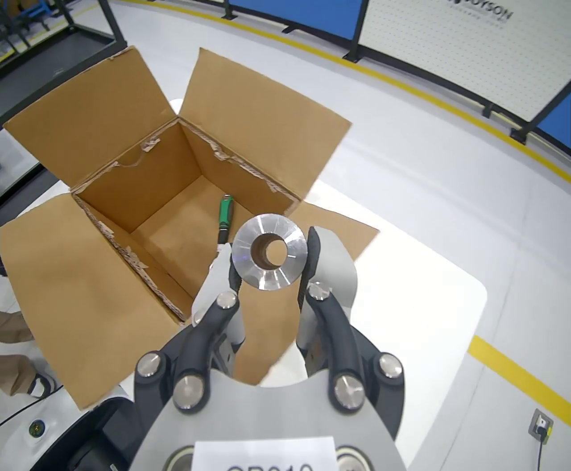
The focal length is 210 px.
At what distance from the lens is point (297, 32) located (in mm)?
1927

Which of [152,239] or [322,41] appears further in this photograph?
[322,41]

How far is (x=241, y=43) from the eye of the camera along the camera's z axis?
184.0 cm

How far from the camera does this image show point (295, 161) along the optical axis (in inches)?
12.20

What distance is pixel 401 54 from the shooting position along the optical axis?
1.674m

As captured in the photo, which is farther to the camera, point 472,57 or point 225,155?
point 472,57

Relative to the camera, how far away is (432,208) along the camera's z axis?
1241mm

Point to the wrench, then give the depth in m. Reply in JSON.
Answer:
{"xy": [224, 214], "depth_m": 0.462}

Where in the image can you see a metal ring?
[289, 267]

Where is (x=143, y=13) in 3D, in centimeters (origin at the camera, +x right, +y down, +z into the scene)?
(-142.5, -231.2, 195.5)

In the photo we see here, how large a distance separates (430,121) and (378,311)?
1769mm

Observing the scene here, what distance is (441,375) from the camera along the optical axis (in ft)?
1.215

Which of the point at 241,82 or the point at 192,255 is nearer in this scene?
the point at 241,82

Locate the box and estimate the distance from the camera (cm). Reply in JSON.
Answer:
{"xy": [103, 191], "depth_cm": 37.5}

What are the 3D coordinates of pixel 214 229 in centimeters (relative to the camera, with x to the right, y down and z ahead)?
(-14.9, -1.7, 46.8)

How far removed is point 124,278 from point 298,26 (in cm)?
256.5

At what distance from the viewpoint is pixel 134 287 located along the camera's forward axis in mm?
264

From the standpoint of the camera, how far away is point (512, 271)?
1.093m

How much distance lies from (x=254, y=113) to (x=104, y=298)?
314 millimetres

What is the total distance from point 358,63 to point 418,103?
659mm
